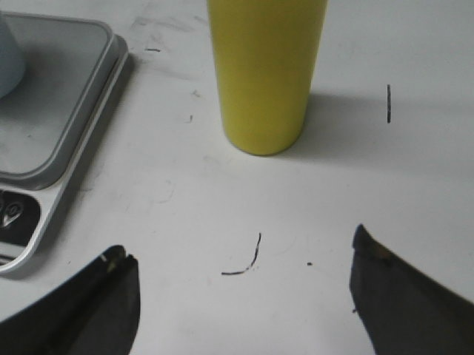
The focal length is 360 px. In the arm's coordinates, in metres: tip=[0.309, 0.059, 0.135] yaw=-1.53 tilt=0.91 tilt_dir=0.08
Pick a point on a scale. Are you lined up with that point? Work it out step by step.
Scale: pixel (75, 57)
Spot straight below the gripper: (256, 327)
Error right in the image ≈ -0.129 m
Error up in the image ≈ 0.188 m
Image right, in the arm's axes = (cos(yaw), sin(yaw)) = (cos(-1.53), sin(-1.53)) = (0.041, -0.999)
Image up, in the arm's axes = (-sin(yaw), cos(yaw)) = (0.999, 0.041)
Move = error right · image right + error up · image up = -0.129 · (0.041, -0.999) + 0.188 · (0.999, 0.041) = (0.183, 0.137) m
Target = tip + move = (0.309, 0.059) + (0.183, 0.137) = (0.492, 0.196) m
Length of the move = √(0.183² + 0.137²) = 0.229 m
Lined up (within 0.02 m)? 0.229 ≥ 0.02, so no
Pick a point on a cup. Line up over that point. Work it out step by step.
Cup: pixel (265, 40)
Spot straight below the gripper: (256, 327)
Error right in the image ≈ 0.014 m
Error up in the image ≈ 0.114 m
Image right, in the arm's axes = (cos(yaw), sin(yaw)) = (cos(-1.53), sin(-1.53)) = (0.041, -0.999)
Image up, in the arm's axes = (-sin(yaw), cos(yaw)) = (0.999, 0.041)
Move = error right · image right + error up · image up = 0.014 · (0.041, -0.999) + 0.114 · (0.999, 0.041) = (0.114, -0.009) m
Target = tip + move = (0.309, 0.059) + (0.114, -0.009) = (0.423, 0.050) m
Length of the move = √(0.114² + (-0.009)²) = 0.114 m
Lined up before moving (within 0.02 m)? 0.114 ≥ 0.02, so no
